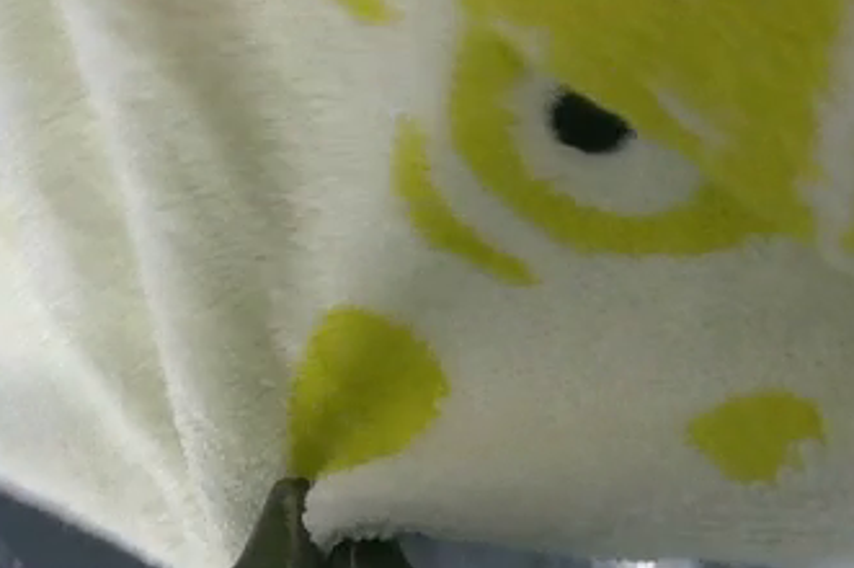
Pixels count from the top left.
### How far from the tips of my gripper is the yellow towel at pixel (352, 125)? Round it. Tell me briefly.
The yellow towel at pixel (352, 125) is located 6 centimetres from the end effector's fingertips.

